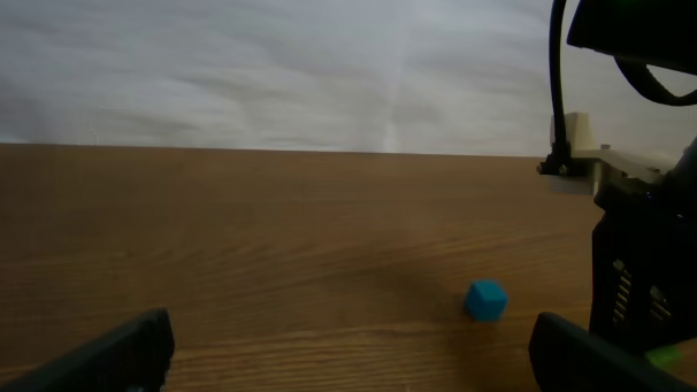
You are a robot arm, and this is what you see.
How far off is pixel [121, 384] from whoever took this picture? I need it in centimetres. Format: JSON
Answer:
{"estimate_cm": 8.1}
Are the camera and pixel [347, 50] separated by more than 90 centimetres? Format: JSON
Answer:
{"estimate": false}
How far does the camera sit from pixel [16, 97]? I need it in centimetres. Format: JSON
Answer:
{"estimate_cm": 50.8}
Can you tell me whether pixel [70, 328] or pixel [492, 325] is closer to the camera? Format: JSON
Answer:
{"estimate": "pixel [70, 328]"}
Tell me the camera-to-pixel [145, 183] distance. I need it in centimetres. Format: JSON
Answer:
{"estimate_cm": 48.8}
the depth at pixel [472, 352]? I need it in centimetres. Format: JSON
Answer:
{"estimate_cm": 31.9}
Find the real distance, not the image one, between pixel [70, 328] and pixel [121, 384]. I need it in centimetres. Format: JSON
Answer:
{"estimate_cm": 27.3}
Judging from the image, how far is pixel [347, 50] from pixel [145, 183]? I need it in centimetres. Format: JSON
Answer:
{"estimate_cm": 35.3}
